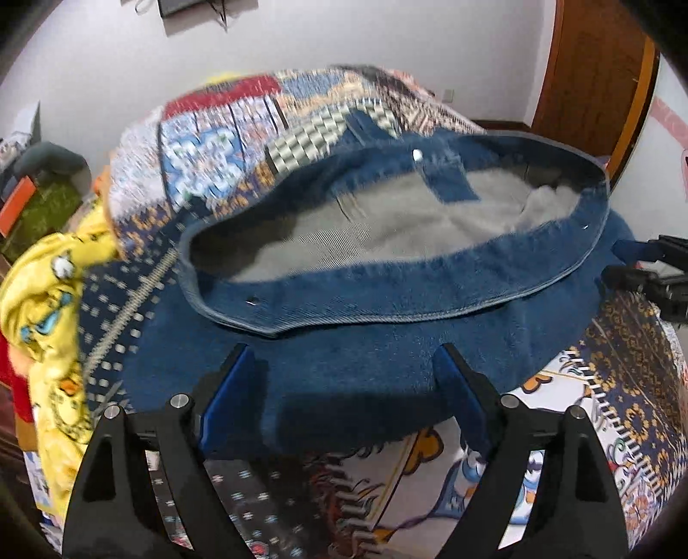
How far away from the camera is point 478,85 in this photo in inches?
48.01

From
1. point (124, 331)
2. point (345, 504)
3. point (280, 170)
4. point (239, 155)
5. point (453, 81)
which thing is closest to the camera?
point (345, 504)

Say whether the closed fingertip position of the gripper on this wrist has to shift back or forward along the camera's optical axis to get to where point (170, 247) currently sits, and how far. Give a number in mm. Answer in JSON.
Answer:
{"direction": "forward", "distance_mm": 138}

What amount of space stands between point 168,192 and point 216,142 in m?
0.111

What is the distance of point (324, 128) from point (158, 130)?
29.7 centimetres

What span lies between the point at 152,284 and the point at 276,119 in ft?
1.088

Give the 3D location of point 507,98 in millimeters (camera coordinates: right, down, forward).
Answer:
(1189, -1314, 1324)

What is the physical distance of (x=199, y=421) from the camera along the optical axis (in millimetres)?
60

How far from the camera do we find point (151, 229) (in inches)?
12.01

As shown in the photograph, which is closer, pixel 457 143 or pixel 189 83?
pixel 457 143

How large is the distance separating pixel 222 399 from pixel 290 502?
0.382 feet

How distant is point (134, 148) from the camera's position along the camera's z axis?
295 millimetres

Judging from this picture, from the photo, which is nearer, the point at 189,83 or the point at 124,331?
the point at 124,331

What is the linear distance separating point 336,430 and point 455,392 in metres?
0.059

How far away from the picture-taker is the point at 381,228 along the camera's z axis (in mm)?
180

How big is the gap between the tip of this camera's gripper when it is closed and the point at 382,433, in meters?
0.049

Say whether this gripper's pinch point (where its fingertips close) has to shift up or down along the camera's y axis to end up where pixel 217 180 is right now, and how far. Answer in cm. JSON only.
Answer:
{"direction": "up", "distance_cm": 18.4}

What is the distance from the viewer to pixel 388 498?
0.113m

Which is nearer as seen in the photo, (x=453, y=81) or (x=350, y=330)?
(x=350, y=330)

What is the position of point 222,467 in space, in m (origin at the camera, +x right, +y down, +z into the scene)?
(-0.088, 0.137, 0.138)

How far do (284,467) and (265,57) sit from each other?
1.354 metres

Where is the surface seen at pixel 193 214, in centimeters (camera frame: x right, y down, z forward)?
(-19.8, -8.2, 29.9)

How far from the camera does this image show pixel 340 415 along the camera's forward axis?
0.113 meters

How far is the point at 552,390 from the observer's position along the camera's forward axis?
12.6 cm

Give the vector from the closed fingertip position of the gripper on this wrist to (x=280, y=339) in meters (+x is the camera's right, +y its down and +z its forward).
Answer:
(-0.035, -0.001, 0.009)

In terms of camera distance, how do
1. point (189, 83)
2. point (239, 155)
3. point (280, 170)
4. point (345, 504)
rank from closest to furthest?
point (345, 504) < point (280, 170) < point (239, 155) < point (189, 83)

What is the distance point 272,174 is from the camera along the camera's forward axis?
1.027 ft
